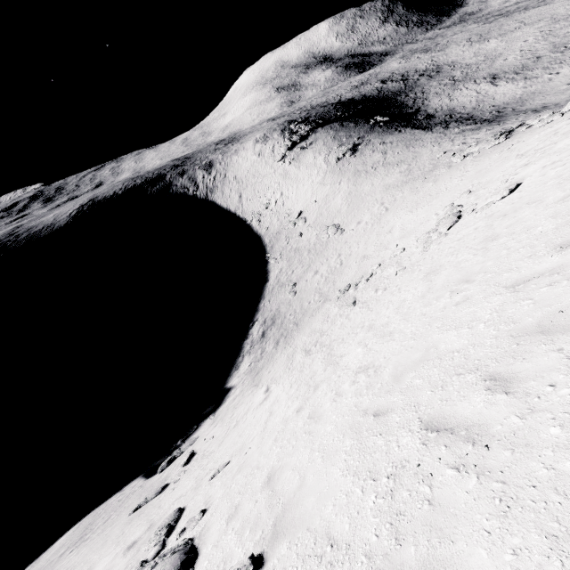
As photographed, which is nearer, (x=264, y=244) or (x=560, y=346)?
(x=560, y=346)

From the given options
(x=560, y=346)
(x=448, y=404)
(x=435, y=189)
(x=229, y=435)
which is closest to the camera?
(x=560, y=346)

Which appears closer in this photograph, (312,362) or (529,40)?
(312,362)

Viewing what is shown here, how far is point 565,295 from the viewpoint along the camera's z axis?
4793mm

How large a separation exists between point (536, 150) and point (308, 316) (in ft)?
59.5

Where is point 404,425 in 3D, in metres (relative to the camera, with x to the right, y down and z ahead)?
(2.13, 2.50, 5.07)

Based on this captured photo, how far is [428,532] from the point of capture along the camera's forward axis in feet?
10.1

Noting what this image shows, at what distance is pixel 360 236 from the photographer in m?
31.8

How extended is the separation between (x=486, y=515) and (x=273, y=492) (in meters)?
5.13

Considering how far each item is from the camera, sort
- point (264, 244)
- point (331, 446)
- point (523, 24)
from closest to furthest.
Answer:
1. point (331, 446)
2. point (264, 244)
3. point (523, 24)

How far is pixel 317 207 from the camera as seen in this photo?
4531 cm

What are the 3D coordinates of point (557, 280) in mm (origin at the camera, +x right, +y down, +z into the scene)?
(5090, -75, 5332)

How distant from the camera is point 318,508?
491cm

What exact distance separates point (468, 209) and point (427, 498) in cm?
1681

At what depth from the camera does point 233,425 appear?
16141 millimetres

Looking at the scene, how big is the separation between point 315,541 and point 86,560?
1206cm

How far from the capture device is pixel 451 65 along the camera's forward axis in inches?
2667

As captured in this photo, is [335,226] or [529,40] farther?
[529,40]

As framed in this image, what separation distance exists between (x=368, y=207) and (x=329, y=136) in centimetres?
2501

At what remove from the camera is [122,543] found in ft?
34.4

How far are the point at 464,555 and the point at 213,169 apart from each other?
231ft

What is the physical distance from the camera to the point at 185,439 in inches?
707

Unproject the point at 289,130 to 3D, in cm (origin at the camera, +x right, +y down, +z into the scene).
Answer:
(101, -3196, 5894)
